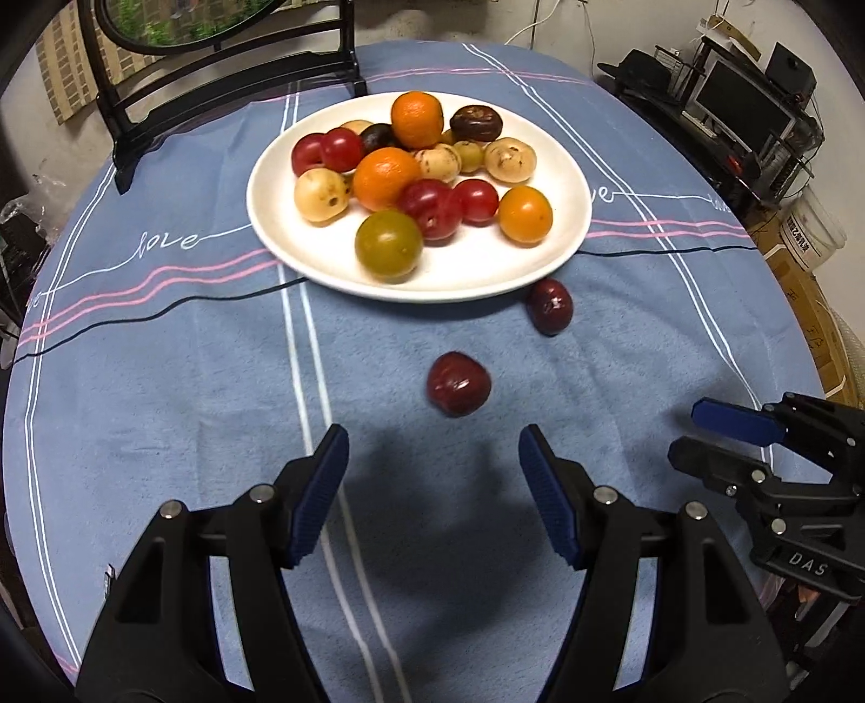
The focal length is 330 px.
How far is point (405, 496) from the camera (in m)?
0.147
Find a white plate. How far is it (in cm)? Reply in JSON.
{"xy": [479, 264], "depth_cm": 20.4}
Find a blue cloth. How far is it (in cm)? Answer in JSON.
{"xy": [446, 594], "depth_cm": 12.5}
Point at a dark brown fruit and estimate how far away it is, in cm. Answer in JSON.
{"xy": [458, 382], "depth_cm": 15.4}
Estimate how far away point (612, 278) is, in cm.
21.4
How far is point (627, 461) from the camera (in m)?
0.158
